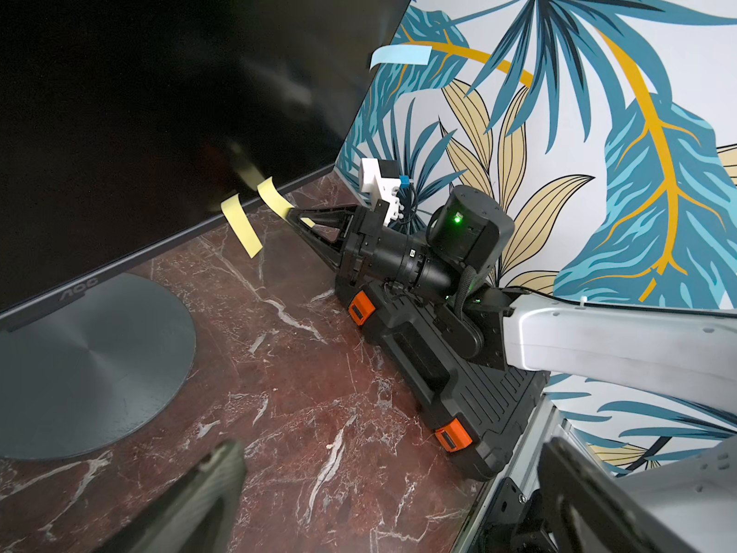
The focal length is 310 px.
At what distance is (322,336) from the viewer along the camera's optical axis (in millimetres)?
499

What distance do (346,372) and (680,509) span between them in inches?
14.93

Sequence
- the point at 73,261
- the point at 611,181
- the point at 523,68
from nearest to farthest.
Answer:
the point at 73,261 → the point at 611,181 → the point at 523,68

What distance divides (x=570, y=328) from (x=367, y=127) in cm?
63.5

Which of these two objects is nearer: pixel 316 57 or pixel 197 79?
pixel 197 79

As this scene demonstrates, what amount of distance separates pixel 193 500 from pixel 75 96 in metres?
0.18

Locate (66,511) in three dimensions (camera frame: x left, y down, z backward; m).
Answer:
(0.271, 0.199, -0.301)

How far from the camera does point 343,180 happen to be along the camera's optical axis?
29.38 inches

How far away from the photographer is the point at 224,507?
8.8cm

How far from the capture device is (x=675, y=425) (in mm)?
485

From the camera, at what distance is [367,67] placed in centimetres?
32.9

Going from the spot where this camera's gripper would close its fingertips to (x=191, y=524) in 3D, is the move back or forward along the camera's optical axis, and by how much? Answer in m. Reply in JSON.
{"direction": "back", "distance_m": 0.020}

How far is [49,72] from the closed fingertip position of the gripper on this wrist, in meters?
0.20

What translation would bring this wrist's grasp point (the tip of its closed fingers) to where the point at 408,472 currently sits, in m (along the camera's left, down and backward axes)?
(-0.051, 0.211, -0.343)

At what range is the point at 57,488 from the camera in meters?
0.31

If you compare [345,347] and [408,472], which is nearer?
[408,472]

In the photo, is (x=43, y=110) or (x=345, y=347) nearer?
(x=43, y=110)

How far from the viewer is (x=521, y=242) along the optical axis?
22.27 inches

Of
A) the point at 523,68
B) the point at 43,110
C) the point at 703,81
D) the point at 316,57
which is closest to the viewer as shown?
the point at 43,110

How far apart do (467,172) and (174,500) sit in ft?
2.04

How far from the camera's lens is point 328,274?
0.57 m

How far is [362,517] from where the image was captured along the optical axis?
38.6 centimetres

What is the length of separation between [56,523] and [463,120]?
2.345ft

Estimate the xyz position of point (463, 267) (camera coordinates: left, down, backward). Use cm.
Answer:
(-9.6, -0.9, -30.5)

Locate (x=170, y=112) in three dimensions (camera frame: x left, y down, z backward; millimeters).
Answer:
(119, -93, -196)

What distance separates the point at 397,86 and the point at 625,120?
417 millimetres

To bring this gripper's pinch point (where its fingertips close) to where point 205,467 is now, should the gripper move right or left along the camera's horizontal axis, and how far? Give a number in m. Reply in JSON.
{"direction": "left", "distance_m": 0.049}
